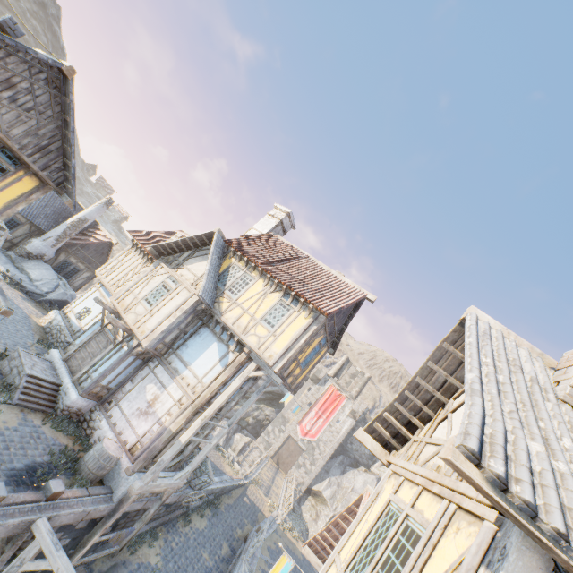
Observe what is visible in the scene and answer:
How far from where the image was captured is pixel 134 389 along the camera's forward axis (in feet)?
40.1

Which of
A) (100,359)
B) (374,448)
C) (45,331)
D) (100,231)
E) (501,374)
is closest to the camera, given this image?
(501,374)

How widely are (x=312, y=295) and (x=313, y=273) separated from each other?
2.48 m

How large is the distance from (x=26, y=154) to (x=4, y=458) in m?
9.57

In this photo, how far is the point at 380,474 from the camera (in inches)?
1597

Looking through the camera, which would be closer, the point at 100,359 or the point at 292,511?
the point at 100,359

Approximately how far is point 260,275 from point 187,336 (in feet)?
14.3

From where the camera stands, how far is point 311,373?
45.1 meters

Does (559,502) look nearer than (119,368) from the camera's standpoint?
Yes

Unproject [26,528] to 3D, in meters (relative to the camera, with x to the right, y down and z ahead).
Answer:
(-6.55, 6.10, 7.22)

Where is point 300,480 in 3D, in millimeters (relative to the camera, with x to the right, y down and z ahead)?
(1895, 26471, 39125)

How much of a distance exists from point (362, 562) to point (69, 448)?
10.5 m

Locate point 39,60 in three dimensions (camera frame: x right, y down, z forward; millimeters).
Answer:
(-7661, -7021, 8898)

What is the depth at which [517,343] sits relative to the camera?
5.21 m

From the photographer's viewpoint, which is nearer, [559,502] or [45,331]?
[559,502]

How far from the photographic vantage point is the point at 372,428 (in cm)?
664

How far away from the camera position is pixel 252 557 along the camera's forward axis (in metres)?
14.5

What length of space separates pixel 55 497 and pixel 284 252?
1254 centimetres

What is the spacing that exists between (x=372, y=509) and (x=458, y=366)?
319 cm

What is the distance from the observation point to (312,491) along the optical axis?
3875 centimetres

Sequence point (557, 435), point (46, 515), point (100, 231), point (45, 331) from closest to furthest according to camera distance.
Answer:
point (557, 435)
point (46, 515)
point (45, 331)
point (100, 231)

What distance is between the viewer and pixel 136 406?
11.8m

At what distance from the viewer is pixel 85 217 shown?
2166cm
